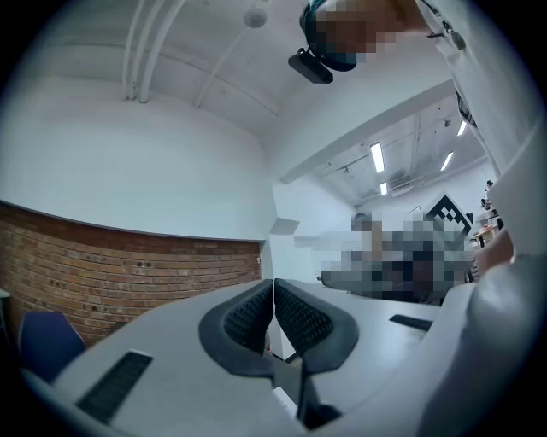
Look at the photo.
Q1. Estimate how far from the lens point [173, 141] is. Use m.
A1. Approx. 1.093 metres.

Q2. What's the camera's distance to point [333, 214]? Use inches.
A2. Approx. 127.5 inches.

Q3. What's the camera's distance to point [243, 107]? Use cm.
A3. Approx. 161.5 centimetres.

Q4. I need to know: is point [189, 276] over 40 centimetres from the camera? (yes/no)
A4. Yes.

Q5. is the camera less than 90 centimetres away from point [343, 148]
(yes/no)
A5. No.

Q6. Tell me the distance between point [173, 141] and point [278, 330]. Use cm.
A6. Approx. 236.8 centimetres.

